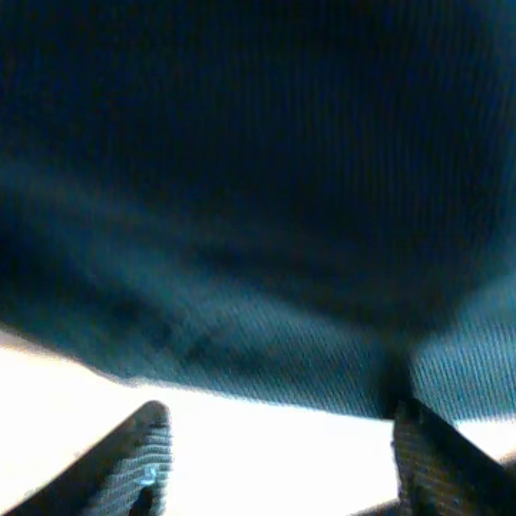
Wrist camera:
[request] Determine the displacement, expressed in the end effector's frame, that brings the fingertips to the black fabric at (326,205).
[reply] 0.8 centimetres right, 4.4 centimetres up and 0.8 centimetres forward
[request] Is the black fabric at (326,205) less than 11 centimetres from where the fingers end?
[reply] yes
